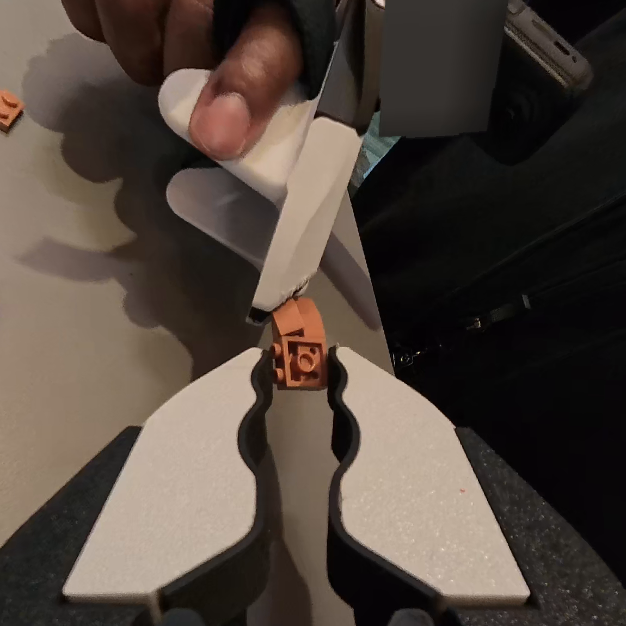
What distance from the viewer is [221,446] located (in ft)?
0.28

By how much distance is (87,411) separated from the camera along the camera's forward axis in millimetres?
133

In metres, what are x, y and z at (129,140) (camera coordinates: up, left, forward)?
(0.074, 0.084, 0.212)

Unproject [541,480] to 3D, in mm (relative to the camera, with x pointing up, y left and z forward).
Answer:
(-84, -111, 207)

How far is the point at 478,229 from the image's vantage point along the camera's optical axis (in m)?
0.27

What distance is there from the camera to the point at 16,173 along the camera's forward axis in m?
0.16

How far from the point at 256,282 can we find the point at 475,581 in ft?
0.58

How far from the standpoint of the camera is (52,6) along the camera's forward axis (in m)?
0.23

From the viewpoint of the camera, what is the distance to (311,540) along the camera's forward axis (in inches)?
6.35

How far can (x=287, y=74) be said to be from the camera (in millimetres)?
136

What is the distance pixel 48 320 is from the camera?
0.462 ft

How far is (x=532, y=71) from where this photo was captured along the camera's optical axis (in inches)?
7.63

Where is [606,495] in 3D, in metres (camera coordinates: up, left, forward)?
(-0.083, -0.130, 0.188)

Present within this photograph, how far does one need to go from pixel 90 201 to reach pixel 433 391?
7.70 inches

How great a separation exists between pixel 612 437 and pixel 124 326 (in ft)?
0.69

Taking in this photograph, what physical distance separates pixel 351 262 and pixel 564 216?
0.387 ft
